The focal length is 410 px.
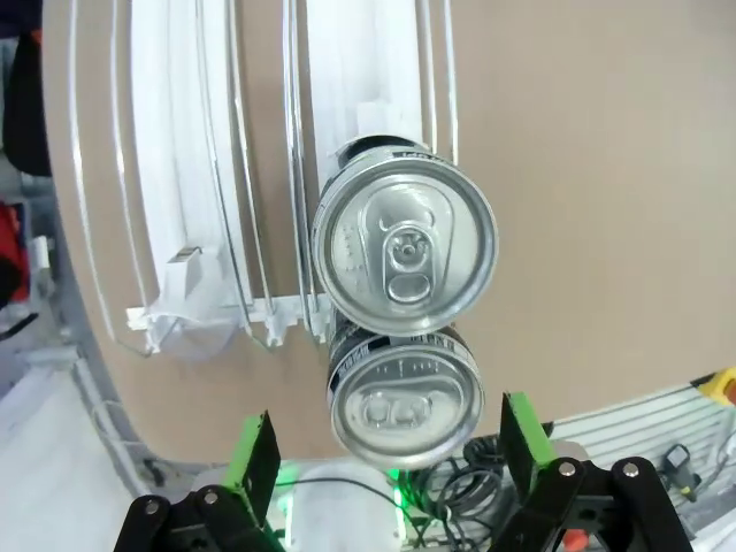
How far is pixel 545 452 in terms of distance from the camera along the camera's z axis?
11.0 cm

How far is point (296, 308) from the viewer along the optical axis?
27.7 centimetres

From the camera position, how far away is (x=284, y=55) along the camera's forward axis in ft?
0.713

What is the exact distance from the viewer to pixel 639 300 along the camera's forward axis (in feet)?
0.995

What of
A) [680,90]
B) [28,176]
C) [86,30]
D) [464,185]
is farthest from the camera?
[28,176]

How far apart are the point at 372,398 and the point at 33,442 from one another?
4.861 feet

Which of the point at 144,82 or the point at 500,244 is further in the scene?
the point at 500,244

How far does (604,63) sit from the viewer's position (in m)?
0.231

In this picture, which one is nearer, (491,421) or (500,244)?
(500,244)

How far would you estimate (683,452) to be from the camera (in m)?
0.563

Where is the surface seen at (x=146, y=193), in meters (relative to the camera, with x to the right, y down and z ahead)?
(-0.150, -0.068, 0.237)

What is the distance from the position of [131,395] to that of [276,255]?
180mm

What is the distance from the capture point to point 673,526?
0.236ft

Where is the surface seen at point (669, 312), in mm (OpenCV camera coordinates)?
(265, 13, 311)

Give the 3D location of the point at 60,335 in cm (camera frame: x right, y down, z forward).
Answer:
(-117.6, 13.9, 123.1)

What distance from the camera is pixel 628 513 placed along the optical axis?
8.3cm

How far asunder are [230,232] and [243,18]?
5.42 inches

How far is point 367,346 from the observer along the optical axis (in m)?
0.136

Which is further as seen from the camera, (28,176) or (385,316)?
(28,176)

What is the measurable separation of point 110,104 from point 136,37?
1.88 inches

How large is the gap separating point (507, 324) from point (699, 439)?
0.650 m

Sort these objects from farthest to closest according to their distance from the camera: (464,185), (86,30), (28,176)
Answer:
(28,176) → (86,30) → (464,185)

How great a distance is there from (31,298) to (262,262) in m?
1.270
